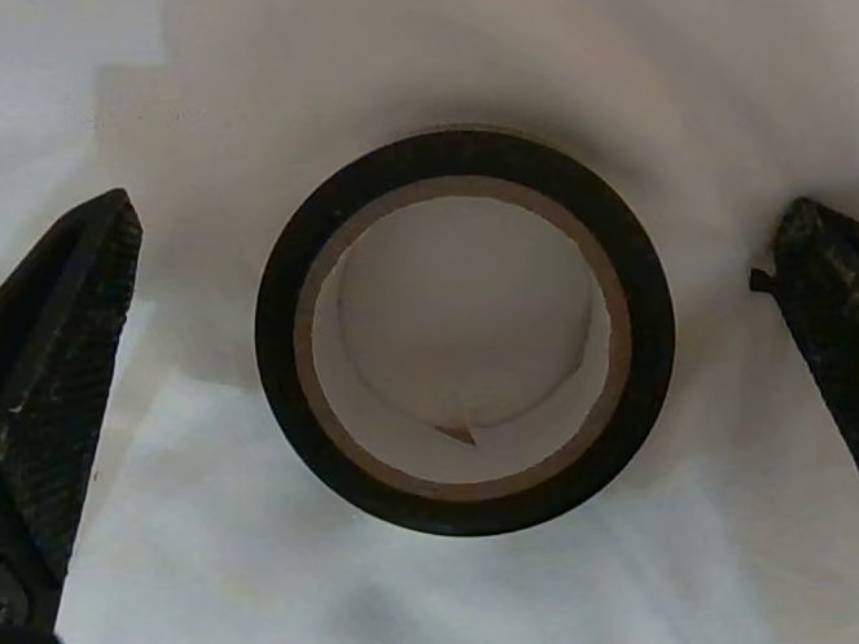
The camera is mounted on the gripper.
The black tape roll has a width of 2.1 inches.
Seen from the camera, the black tape roll lies at a depth of 4.1 inches.
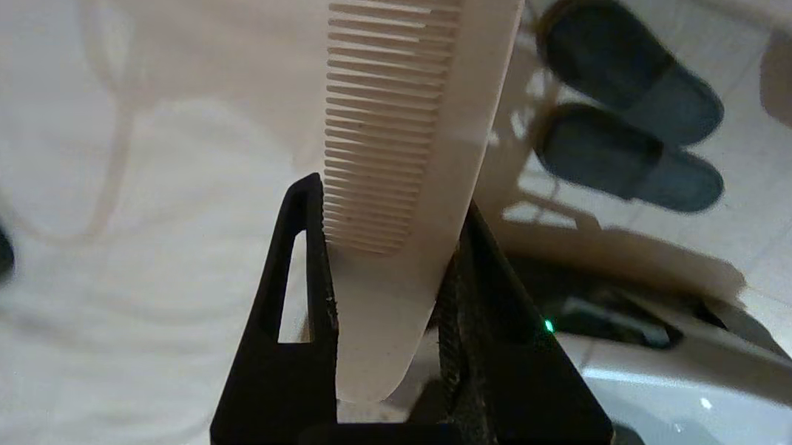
Seen from the camera, the slipper at (601, 51) lies at a depth of 21.9 inches.
